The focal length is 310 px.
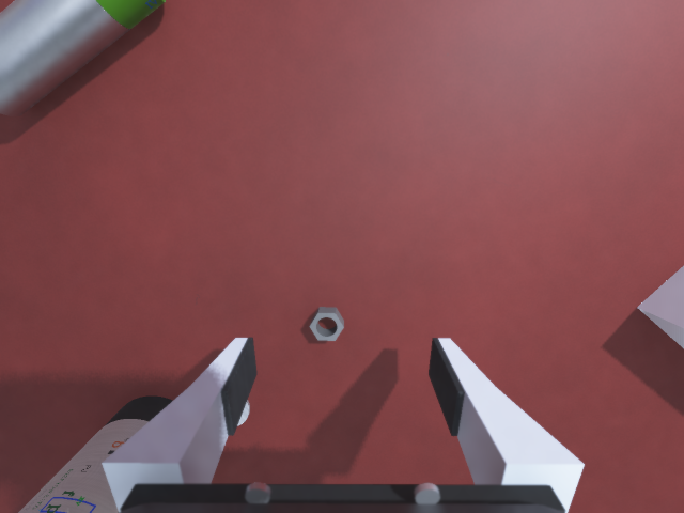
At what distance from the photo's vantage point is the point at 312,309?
13.9 centimetres

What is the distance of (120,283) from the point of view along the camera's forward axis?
0.453ft

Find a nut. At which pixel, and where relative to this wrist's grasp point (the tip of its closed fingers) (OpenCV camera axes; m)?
(323,331), offset (-0.009, -0.005, 0.018)

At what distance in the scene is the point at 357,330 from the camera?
141mm

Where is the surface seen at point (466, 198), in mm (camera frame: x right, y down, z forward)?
(50, -23, 126)

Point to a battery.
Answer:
(57, 43)

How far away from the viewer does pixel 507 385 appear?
146 mm

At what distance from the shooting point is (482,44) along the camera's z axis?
0.11 metres

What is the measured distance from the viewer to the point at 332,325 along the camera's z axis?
0.14 m

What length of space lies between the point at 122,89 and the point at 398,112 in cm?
10.5

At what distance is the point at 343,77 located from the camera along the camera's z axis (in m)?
0.12

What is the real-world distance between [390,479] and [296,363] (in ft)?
0.27

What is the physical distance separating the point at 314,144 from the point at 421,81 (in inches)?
1.81

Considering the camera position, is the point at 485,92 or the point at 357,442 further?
the point at 357,442

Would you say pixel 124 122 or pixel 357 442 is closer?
pixel 124 122

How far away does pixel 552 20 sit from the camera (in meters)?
0.11

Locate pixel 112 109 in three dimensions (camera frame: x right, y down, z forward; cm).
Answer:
(-8.8, -5.7, 12.0)

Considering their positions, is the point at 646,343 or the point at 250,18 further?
the point at 646,343

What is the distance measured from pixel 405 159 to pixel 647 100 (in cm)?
9.1
